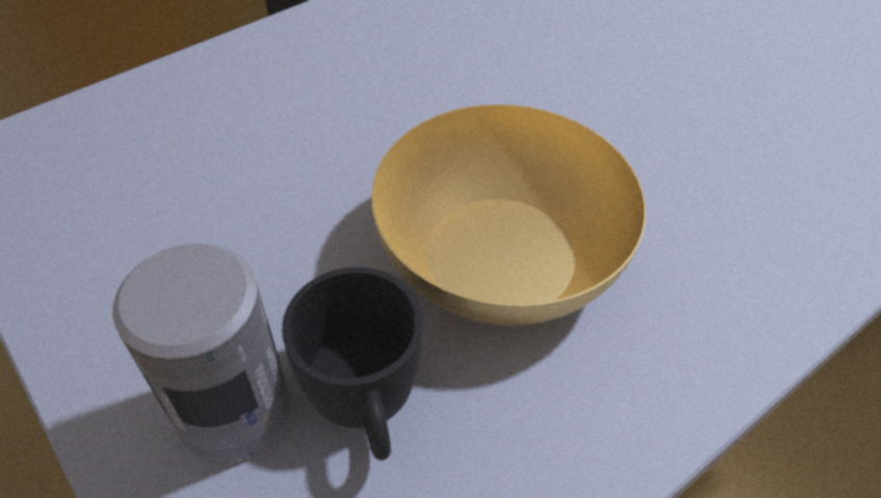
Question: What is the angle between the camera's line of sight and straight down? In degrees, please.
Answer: 39°

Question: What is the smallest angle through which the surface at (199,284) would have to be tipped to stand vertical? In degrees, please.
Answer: 90°

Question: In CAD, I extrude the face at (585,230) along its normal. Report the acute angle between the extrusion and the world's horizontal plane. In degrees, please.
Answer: 44°

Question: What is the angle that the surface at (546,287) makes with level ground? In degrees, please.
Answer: 0°

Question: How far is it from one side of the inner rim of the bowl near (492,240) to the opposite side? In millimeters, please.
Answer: 170 millimeters

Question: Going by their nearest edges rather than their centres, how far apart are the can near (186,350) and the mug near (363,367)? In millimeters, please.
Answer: 5 millimeters

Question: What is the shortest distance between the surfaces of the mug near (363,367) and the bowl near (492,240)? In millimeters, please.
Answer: 9 millimeters

